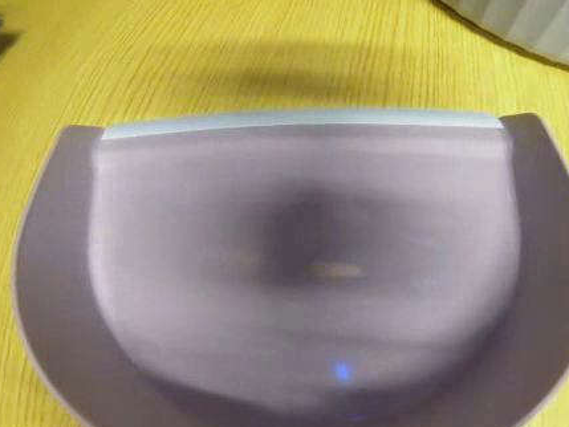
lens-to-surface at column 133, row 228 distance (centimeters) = 17.0
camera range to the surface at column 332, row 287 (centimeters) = 15.4
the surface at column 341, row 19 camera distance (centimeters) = 21.7
